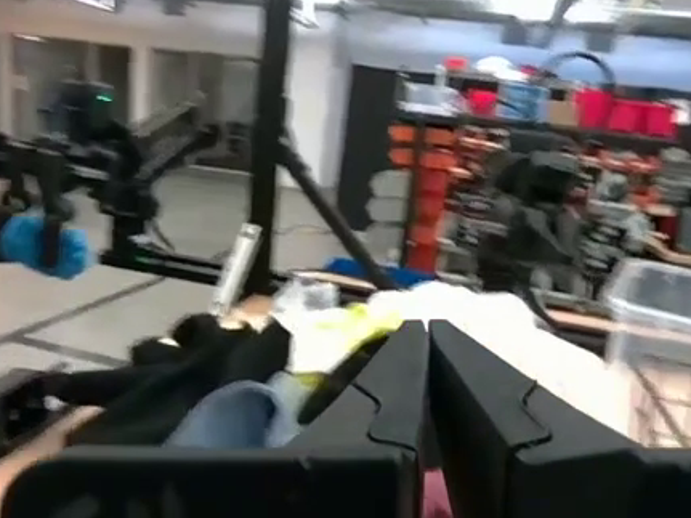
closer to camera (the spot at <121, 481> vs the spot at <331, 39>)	spot at <121, 481>
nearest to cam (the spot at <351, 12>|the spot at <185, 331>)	spot at <185, 331>
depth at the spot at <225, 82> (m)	4.88
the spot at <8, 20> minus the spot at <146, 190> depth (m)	3.94
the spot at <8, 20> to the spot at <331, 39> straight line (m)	2.93
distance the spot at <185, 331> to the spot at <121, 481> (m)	0.47
